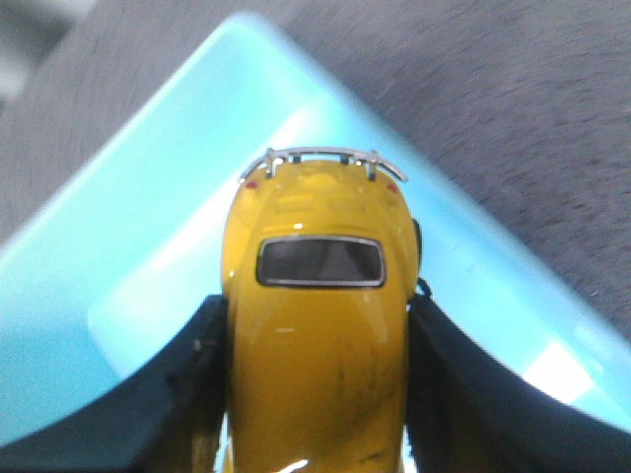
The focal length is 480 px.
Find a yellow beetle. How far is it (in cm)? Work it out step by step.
Pixel: (320, 261)
Endpoints: (229, 310), (405, 310)
Apparent size = 405 - 229 = 176 px
Physical size: about 3.5 cm
Distance from the camera = focal length * physical size / apparent size = 480 * 3.5 / 176 = 9.5 cm
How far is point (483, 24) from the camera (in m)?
0.29
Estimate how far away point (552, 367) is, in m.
0.26
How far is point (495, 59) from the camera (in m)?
0.29
